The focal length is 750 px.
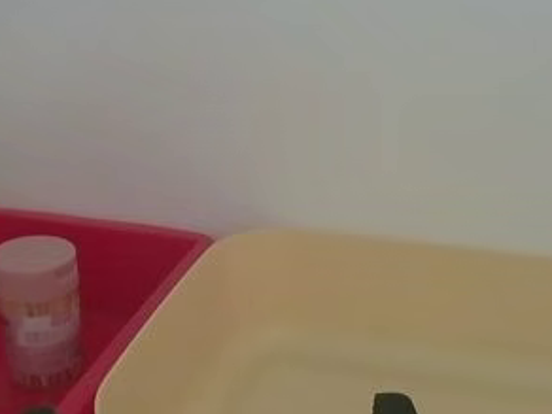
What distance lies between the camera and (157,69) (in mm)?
465

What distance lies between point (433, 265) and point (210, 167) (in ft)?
0.491

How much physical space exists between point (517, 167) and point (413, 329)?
4.46 inches

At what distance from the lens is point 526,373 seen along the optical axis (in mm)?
453

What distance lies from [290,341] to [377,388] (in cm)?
6.5

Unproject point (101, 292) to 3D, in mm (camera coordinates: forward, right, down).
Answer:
(496, -119, 58)

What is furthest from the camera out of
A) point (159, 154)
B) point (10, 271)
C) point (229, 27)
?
point (159, 154)

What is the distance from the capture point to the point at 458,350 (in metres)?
0.464

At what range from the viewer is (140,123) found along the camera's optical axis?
48.0 centimetres

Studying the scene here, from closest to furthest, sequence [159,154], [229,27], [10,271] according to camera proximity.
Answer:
[10,271] → [229,27] → [159,154]

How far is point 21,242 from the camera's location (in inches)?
16.65

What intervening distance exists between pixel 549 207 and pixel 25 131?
335 mm

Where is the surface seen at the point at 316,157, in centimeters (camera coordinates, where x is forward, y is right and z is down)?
(46.2, 2.3, -2.9)

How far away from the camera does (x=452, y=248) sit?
1.478ft

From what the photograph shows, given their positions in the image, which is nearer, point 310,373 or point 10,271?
point 10,271

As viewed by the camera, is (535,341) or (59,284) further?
(535,341)

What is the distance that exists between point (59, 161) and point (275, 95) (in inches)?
6.25

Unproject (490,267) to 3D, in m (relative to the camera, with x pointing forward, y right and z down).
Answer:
(0.448, 0.123, 0.036)

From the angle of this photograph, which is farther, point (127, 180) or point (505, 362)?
point (127, 180)

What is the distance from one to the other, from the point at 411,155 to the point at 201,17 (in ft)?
0.484

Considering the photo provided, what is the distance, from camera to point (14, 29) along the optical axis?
0.477 m

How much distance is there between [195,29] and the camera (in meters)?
0.451

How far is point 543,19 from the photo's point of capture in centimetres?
41.1
